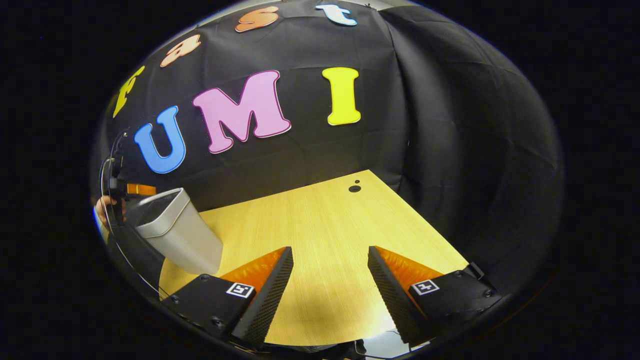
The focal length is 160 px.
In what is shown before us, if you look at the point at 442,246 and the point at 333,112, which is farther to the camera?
the point at 333,112

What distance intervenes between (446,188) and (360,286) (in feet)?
1.918

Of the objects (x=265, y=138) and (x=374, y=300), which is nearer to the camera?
(x=374, y=300)

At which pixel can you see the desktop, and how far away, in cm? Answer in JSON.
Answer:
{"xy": [325, 235], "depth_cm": 46.7}

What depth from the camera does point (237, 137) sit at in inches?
20.73

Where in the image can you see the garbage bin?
(175, 235)

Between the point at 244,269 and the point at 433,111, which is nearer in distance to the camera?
the point at 244,269

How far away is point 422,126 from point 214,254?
97.1 centimetres

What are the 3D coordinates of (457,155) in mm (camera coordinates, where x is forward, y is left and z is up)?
(461, -549, 132)

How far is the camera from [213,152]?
0.532m

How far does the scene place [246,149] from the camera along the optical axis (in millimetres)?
569

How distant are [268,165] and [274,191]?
0.520 feet

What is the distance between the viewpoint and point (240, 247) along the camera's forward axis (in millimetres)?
456

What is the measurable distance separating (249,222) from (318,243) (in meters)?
0.314

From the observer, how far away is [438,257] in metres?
0.286

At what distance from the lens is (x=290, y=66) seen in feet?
1.350

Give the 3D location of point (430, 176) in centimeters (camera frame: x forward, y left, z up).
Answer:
(61.0, -49.9, 4.3)

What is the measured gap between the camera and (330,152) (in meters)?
0.676

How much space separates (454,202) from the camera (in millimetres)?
527
